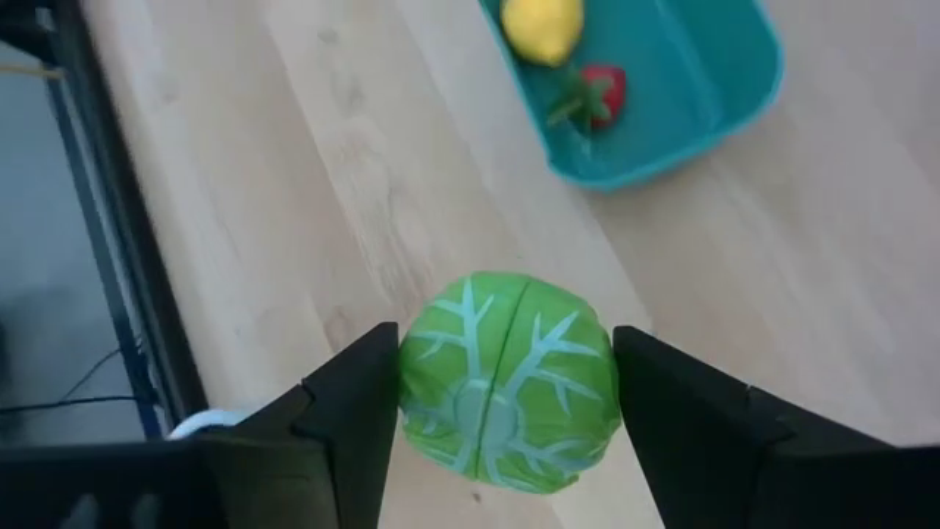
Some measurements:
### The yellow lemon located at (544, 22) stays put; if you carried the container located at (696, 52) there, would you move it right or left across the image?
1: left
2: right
1

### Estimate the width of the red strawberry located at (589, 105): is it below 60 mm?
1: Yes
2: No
1

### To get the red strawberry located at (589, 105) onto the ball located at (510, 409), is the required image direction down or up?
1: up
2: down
2

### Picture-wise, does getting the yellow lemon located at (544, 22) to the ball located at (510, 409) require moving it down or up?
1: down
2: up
1

